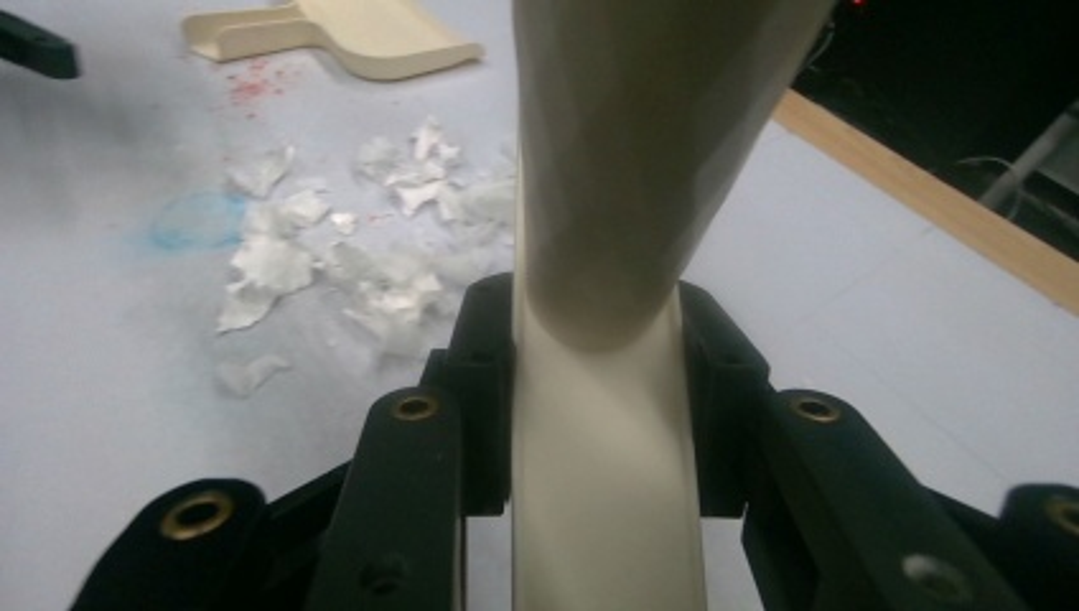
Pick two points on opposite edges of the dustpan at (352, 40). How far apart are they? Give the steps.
Actual span ≈ 19.9 cm
Opposite edges: (189, 40), (469, 40)
Span in the image = 469 - 189 = 280 px
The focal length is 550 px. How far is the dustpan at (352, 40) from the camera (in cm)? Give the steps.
Depth = focal length × actual span / span in the image = 550 × 19.9 / 280 = 39.1 cm
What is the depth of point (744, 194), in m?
0.359
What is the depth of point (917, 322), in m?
0.305
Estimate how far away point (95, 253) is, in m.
0.264
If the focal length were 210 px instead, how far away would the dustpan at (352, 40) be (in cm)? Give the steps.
Depth = focal length × actual span / span in the image = 210 × 19.9 / 280 = 14.9 cm
